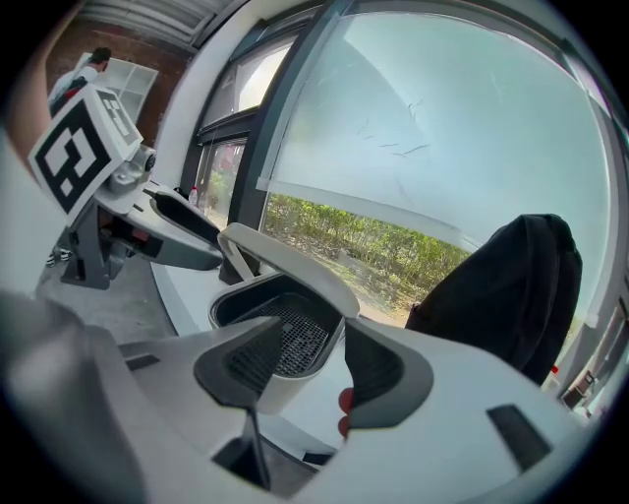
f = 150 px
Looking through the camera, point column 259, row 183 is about 55 centimetres away.
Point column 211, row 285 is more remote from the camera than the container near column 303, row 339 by 21 centimetres.
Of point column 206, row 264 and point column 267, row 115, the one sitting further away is point column 267, row 115.
